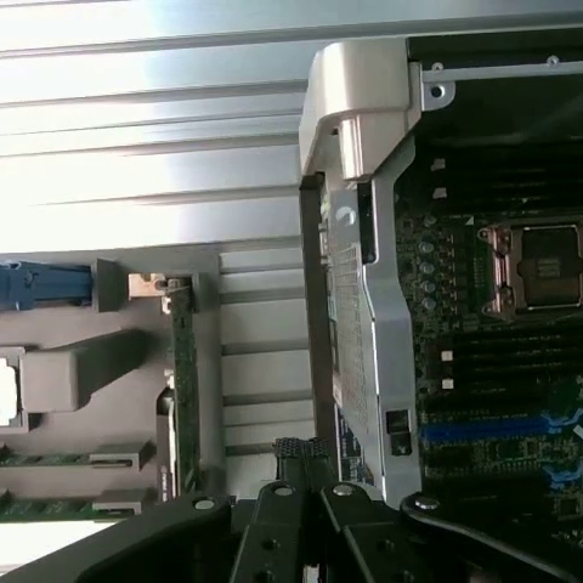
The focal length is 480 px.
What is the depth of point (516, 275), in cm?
35.0
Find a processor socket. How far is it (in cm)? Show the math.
Pixel: (548, 260)
Edges: (543, 217), (550, 308)
Span in pixels = √((550 − 543)² + (308 − 217)²) = 91 px
Real span ≈ 6.8 cm
Depth = focal length × real span ÷ span in pixels = 480 × 6.8 ÷ 91 = 35.9 cm
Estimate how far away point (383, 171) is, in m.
0.217
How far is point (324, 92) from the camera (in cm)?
20.9
